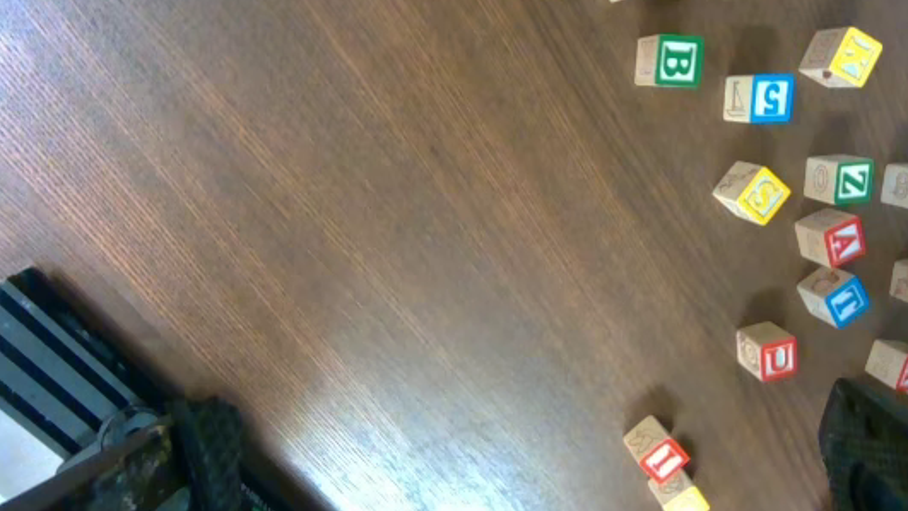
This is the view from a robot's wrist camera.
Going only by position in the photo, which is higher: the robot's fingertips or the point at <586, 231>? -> the point at <586, 231>
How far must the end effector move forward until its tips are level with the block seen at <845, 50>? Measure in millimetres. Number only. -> 305
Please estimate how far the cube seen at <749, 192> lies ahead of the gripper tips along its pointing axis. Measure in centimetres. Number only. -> 27.4
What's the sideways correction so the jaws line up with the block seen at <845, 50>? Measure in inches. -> right by 8.5
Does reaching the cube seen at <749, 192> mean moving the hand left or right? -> right
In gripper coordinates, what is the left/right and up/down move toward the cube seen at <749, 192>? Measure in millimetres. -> right by 158 and down by 69
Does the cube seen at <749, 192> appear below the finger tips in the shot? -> no
